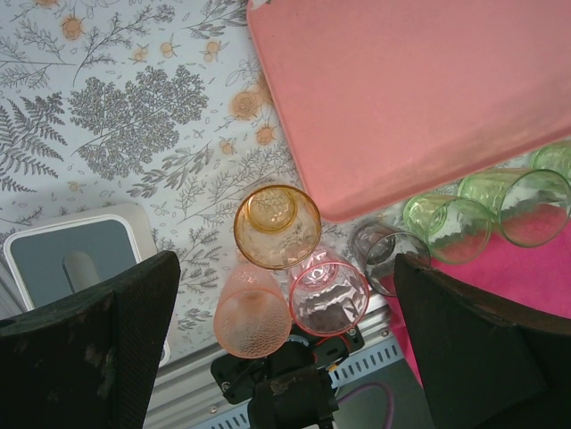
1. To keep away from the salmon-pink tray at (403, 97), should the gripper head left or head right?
left
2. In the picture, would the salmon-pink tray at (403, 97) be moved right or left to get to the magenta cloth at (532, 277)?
right
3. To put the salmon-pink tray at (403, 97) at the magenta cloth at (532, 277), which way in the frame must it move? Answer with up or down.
down
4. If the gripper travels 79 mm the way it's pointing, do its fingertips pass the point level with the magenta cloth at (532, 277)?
no
